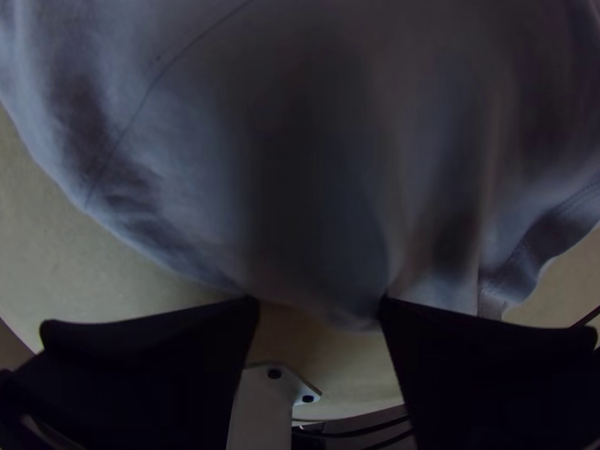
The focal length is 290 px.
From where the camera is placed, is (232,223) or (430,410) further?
(232,223)

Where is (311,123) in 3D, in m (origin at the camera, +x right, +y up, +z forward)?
(0.003, 0.027, 0.072)

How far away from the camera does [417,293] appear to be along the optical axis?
0.338 ft

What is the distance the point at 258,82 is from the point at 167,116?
0.028 meters

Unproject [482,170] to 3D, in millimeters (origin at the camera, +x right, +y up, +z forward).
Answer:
(56, 17, 75)

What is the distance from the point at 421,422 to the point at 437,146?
0.081 meters

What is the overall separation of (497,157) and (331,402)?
0.175 m

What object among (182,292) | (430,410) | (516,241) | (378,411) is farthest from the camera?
(378,411)

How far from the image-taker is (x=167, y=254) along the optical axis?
0.339 feet

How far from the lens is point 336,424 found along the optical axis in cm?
19.0

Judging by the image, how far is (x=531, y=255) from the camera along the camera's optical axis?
0.297ft

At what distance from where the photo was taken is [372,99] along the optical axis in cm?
6.8

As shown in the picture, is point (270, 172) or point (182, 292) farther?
point (182, 292)

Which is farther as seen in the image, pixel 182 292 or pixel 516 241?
pixel 182 292

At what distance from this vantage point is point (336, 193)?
0.082 m

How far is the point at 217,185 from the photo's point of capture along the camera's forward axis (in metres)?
0.084

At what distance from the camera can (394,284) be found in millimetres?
100

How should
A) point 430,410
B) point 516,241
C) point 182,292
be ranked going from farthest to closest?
1. point 182,292
2. point 516,241
3. point 430,410

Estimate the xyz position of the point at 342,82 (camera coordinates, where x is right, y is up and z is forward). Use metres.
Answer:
(0.010, 0.036, 0.066)

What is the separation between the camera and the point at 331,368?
14.2cm

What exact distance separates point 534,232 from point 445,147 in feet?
0.193

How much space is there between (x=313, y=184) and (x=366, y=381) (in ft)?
0.426
